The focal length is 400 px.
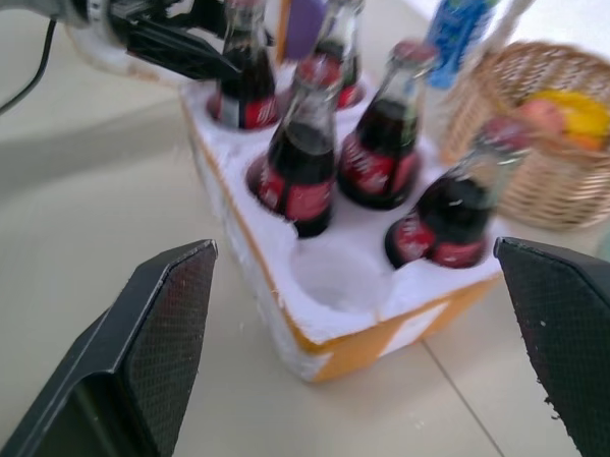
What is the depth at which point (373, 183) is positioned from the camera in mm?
293

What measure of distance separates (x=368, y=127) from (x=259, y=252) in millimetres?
116

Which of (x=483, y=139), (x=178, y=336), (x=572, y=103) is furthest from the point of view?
(x=572, y=103)

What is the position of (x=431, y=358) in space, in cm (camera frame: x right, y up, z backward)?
(10.2, -10.5, -32.4)

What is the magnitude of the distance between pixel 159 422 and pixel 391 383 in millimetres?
272

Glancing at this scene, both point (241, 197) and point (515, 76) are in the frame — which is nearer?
point (241, 197)

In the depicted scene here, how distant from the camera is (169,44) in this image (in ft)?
0.92

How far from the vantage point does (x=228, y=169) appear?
0.29 metres

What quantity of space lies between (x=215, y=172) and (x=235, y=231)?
47 millimetres

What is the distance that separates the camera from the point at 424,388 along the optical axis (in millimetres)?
308

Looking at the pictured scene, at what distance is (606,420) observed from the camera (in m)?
0.07

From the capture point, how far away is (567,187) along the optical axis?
15.01 inches

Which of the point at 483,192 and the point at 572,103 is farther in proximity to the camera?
the point at 572,103

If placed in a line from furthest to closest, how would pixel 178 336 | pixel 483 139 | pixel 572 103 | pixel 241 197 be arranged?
pixel 572 103 > pixel 241 197 > pixel 483 139 > pixel 178 336

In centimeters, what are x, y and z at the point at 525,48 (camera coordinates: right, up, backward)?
(24.6, 20.1, -44.7)

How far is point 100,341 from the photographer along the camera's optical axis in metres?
0.06

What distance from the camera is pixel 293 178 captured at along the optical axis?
253mm

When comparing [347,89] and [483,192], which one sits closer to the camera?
[483,192]

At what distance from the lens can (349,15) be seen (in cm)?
29.9

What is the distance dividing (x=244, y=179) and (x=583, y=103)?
0.42 meters

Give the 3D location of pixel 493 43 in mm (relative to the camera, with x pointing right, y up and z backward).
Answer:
(201, 198, -428)

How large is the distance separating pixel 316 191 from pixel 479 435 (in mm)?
216
